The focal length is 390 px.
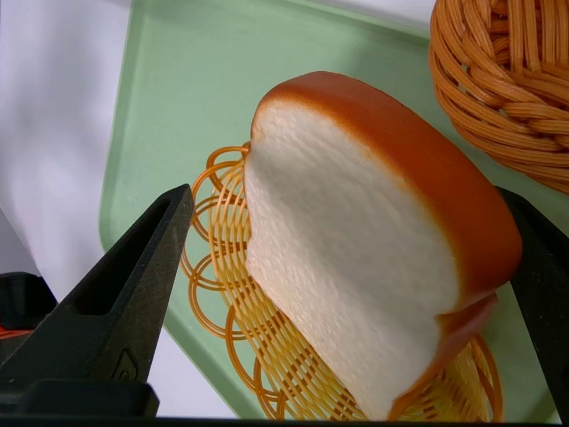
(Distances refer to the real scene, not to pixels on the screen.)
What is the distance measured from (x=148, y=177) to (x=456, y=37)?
308mm

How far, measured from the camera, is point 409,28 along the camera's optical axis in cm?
18.1

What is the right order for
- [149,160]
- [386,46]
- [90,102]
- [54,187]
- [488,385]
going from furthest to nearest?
[54,187]
[90,102]
[149,160]
[386,46]
[488,385]

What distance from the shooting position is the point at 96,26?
1.328 feet

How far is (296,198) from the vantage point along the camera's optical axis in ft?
0.44

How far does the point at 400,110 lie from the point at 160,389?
1.193ft

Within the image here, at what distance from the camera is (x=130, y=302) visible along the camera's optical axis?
0.258ft

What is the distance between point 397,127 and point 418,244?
0.03m

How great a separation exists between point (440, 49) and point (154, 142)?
292mm

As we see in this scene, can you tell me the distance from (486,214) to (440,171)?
0.01 meters

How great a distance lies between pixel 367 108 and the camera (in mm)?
101

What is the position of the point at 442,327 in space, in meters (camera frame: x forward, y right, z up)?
(0.103, 0.043, -0.031)

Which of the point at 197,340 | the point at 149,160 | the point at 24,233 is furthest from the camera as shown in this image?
the point at 24,233

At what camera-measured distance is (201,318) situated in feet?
0.70

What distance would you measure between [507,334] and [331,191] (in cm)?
11.3

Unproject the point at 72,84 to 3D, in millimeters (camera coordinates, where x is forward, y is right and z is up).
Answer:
(454, -243, 149)

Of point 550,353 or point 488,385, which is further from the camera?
point 488,385

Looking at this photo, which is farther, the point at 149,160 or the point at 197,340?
the point at 149,160

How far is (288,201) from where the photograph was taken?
140mm

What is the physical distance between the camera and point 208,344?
310mm

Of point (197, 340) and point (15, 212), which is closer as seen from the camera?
point (197, 340)

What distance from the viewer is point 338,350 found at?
16.3 cm

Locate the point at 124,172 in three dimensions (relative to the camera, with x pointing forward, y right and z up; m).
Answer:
(0.380, -0.154, 0.040)
